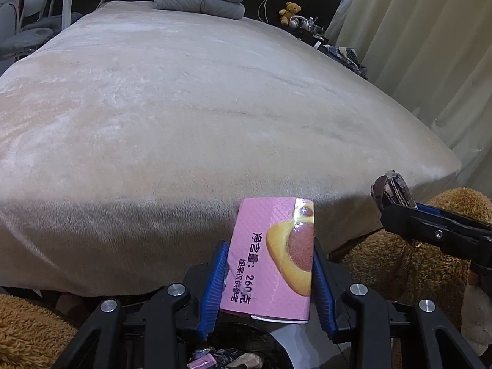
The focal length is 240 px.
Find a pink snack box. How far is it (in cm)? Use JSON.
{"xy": [268, 280], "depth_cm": 9.6}
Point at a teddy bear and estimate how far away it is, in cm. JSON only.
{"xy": [291, 10], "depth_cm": 171.6}
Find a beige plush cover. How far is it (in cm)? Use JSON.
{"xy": [115, 152], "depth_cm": 18.1}
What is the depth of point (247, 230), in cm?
11.4
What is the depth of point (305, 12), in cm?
181.7
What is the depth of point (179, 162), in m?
0.208
